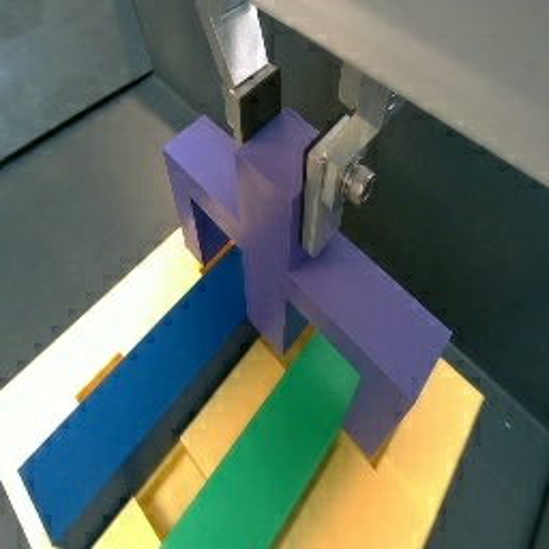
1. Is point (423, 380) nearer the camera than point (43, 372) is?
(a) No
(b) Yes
(b)
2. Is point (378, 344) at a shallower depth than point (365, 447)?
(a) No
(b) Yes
(b)
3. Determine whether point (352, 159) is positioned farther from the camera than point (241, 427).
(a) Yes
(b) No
(b)
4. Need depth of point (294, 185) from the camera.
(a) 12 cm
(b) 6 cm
(a)
